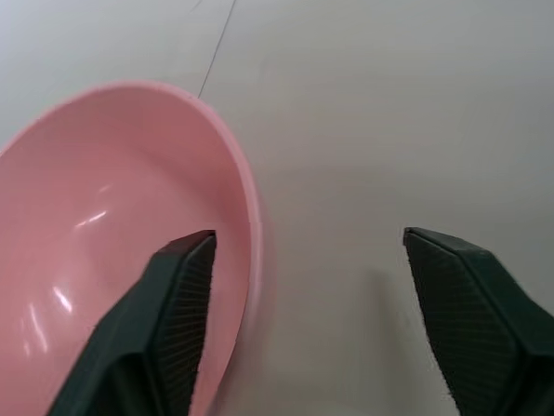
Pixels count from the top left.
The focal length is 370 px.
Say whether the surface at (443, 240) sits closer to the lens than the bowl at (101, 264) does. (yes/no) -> yes
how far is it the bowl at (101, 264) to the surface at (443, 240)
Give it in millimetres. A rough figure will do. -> roughly 153 mm
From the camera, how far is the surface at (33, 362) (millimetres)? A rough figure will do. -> roughly 157 mm
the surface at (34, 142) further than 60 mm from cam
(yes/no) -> yes
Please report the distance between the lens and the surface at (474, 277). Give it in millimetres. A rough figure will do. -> roughly 69 mm
